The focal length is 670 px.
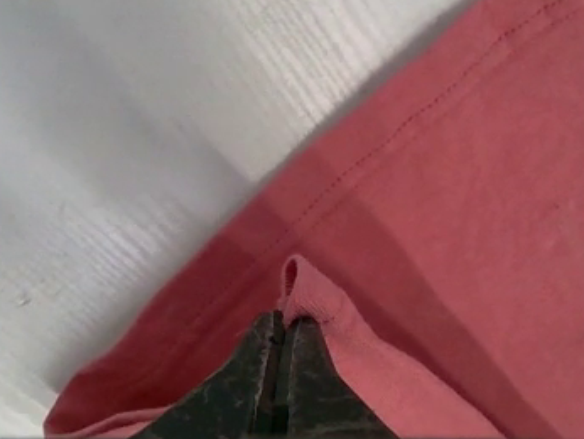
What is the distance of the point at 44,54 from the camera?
0.548 ft

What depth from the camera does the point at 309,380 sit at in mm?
101

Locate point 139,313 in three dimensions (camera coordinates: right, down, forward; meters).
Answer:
(-0.045, 0.028, 0.197)

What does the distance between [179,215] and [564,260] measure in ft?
0.420

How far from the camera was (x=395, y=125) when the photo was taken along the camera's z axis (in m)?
0.191

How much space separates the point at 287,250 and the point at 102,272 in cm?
5.4

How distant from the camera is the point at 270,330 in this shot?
13.2 centimetres

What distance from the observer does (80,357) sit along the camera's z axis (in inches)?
7.83

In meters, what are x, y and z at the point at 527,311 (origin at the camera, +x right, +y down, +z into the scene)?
(0.081, 0.032, 0.224)

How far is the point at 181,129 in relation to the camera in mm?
180

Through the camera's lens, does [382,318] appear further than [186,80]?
Yes

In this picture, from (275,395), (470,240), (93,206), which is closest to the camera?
(275,395)

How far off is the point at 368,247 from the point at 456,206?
0.030 metres

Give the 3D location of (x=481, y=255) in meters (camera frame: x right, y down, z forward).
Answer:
(0.061, 0.012, 0.212)

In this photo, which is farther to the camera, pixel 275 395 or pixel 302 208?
pixel 302 208

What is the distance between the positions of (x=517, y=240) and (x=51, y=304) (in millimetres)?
145

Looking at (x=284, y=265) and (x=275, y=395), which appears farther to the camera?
(x=284, y=265)

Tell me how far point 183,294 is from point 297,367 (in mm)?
94

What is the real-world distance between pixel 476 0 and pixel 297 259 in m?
0.086

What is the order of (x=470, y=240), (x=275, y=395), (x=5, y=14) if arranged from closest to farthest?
(x=275, y=395), (x=5, y=14), (x=470, y=240)

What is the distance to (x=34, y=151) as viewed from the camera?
17.5 cm

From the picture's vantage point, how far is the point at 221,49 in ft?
0.572

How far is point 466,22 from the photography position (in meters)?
0.184
